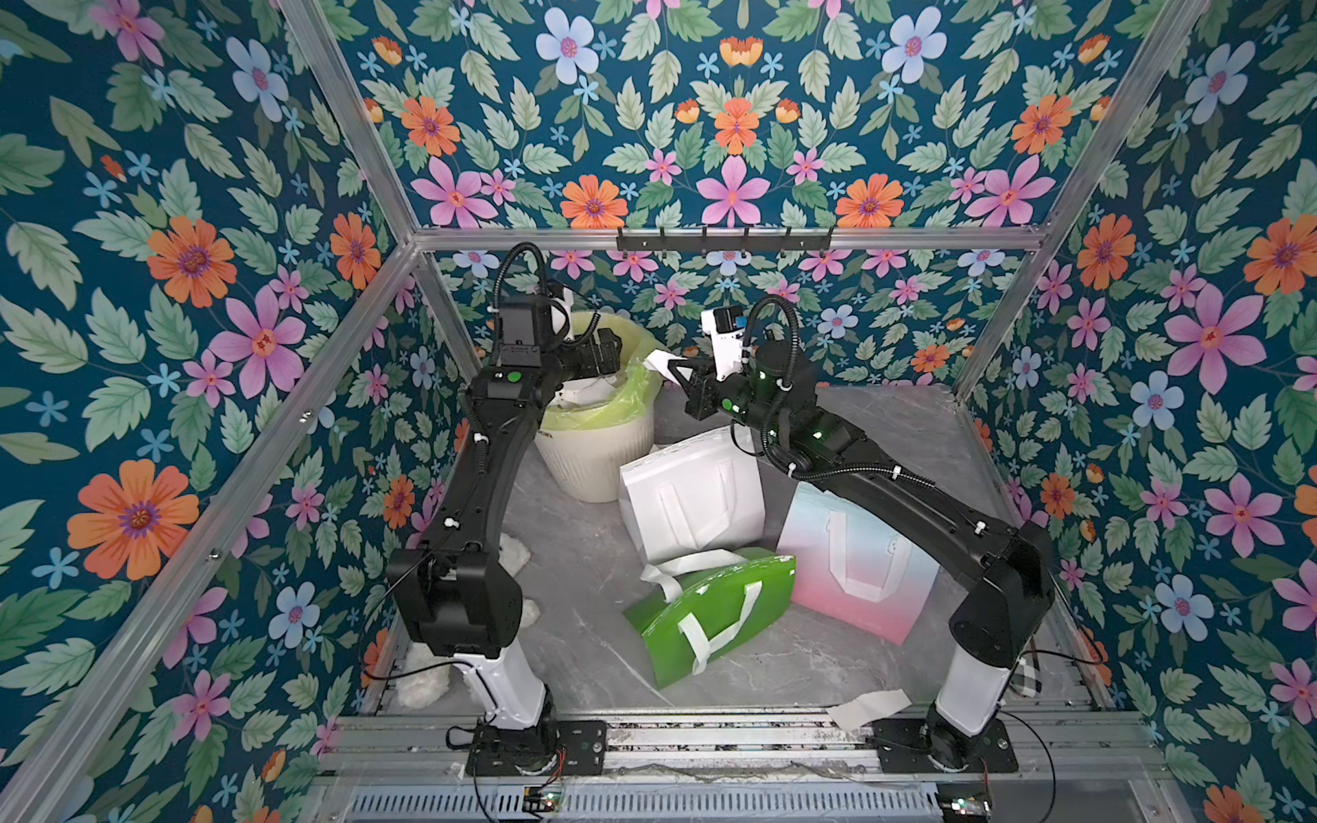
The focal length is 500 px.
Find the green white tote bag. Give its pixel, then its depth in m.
(702, 607), 0.683 m
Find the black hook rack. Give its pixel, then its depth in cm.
(623, 243), 93.5 cm
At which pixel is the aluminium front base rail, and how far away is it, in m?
(662, 753), 0.764 m
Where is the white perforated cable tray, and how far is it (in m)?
(575, 802), 0.714 m
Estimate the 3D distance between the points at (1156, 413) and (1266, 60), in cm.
44.5
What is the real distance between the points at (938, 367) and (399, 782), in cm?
131.4
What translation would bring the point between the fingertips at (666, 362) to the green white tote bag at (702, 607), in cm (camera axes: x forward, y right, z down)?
-3.9, 5.2, 33.9
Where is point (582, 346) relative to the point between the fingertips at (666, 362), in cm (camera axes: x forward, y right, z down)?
0.2, -12.2, -2.4
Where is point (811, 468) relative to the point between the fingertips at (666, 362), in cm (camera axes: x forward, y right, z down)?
-14.6, 17.6, 14.3
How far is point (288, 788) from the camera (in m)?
0.693
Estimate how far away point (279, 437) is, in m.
0.646
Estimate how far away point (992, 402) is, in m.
1.161
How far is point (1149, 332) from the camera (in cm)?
76.4
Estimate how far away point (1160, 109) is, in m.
0.746
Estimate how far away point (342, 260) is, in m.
0.799
